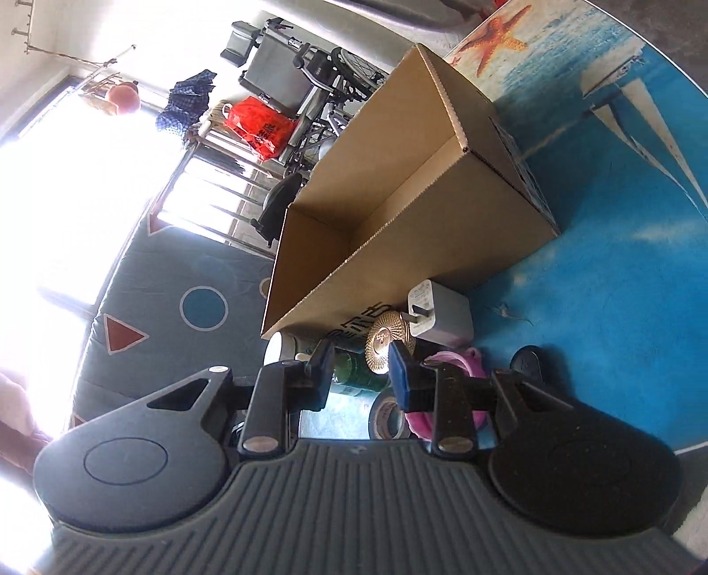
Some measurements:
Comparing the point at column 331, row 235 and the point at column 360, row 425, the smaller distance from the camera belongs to the point at column 360, row 425.
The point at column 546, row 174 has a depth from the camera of 24.9 cm.
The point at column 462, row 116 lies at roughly 19.5 cm from the camera.
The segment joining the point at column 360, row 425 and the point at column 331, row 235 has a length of 29.5 cm.
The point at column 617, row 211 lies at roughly 18.1 cm from the camera.
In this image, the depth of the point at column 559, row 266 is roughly 21.4 cm.
